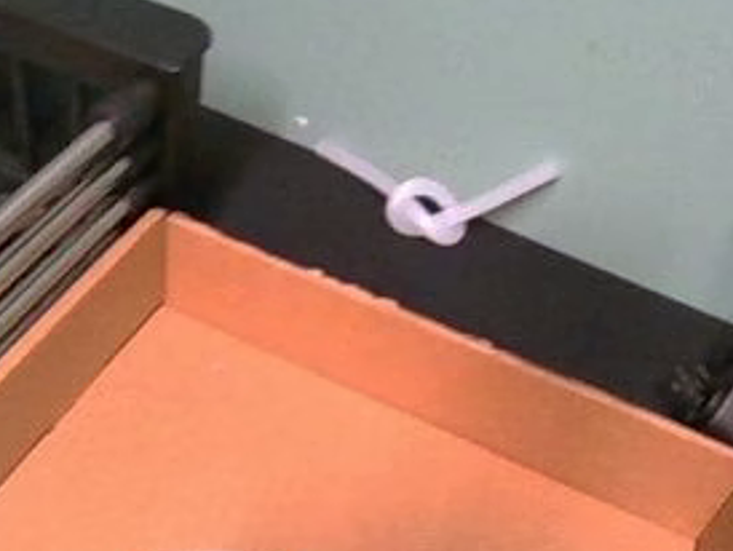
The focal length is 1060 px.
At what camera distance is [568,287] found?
1.314ft

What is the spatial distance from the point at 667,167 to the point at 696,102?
0.03 m

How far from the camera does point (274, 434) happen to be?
1.068ft

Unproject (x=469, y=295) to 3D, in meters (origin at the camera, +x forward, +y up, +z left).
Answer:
(0.389, -0.008, -0.037)

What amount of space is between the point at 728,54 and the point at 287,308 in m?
0.16

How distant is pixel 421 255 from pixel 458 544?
0.13 m

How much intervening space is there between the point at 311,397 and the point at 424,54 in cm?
13.8

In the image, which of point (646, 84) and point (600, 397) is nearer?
point (600, 397)

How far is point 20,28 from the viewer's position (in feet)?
1.09

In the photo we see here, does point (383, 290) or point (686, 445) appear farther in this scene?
point (383, 290)

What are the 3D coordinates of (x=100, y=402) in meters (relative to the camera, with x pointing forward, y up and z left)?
(0.325, -0.040, 0.084)

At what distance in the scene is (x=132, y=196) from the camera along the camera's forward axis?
33.0cm

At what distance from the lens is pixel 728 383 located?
0.32 metres

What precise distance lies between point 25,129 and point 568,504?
218 millimetres

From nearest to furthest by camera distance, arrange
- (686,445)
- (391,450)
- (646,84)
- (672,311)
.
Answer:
(686,445) → (391,450) → (646,84) → (672,311)

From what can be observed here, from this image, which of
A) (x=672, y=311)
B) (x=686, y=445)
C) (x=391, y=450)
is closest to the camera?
(x=686, y=445)

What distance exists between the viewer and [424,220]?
40.5 cm

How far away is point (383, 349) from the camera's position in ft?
1.08

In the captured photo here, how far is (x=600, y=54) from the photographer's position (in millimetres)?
363

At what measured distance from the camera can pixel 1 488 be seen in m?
0.30

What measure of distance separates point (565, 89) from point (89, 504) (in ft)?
0.70

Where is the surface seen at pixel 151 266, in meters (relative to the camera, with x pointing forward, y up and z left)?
(0.338, 0.003, 0.070)

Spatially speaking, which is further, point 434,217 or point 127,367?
point 434,217
